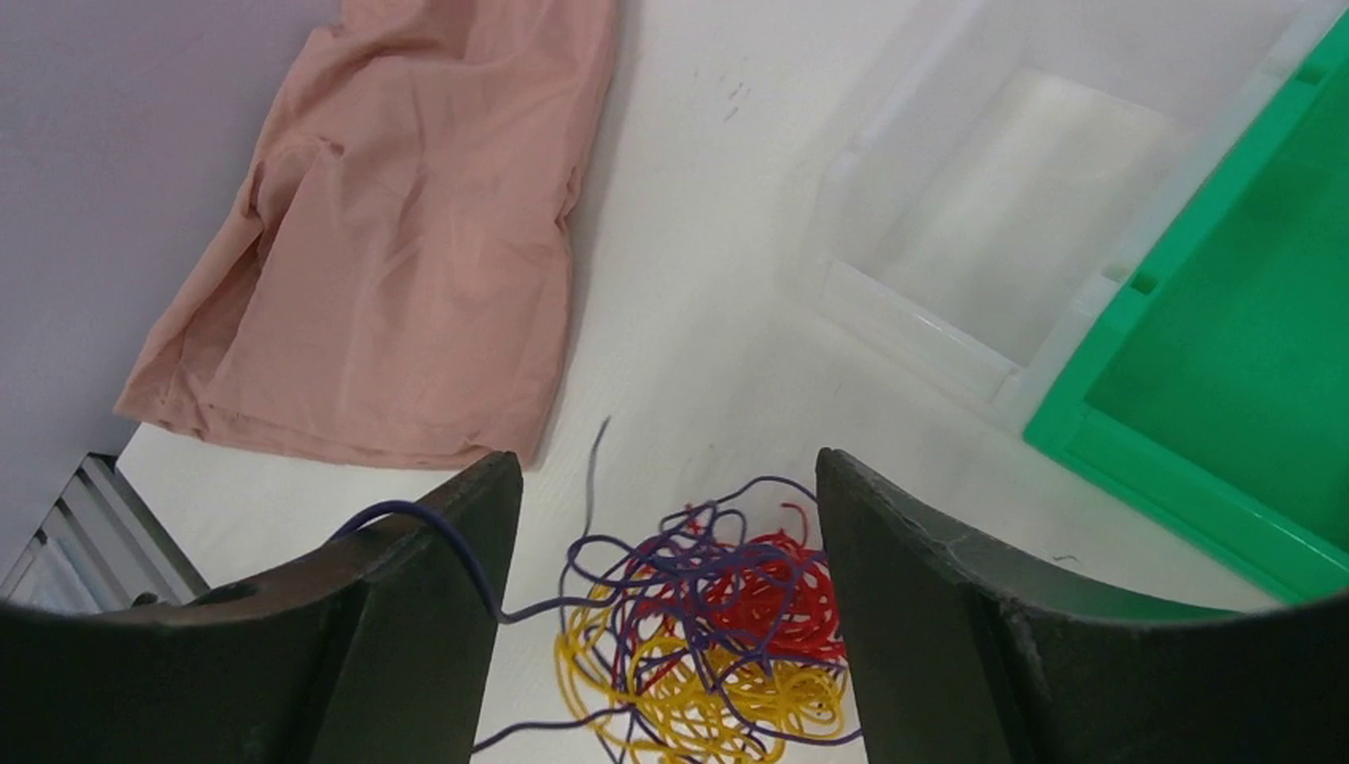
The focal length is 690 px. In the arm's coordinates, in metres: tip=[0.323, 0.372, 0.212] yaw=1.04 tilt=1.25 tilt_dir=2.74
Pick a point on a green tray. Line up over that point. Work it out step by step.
Green tray: at (1192, 414)
Where the gripper would land: (827, 549)
Error right in the picture ≈ 0.155 m
Error up in the picture ≈ 0.047 m
Picture right, in the arm's axes = (cos(yaw), sin(yaw)) = (cos(1.04), sin(1.04)) = (0.506, 0.862)
Picture up, in the arm's axes = (-sin(yaw), cos(yaw)) = (-0.862, 0.506)
Move = error right · picture right + error up · picture up = 0.155 · (0.506, 0.862) + 0.047 · (-0.862, 0.506) = (0.038, 0.157) m
Goal = tip + move = (0.323, 0.372) + (0.038, 0.157) = (0.361, 0.529) m
Distance to move = √(0.038² + 0.157²) = 0.162 m
Lined up before the move (within 0.02 m)? 0.162 ≥ 0.02, so no
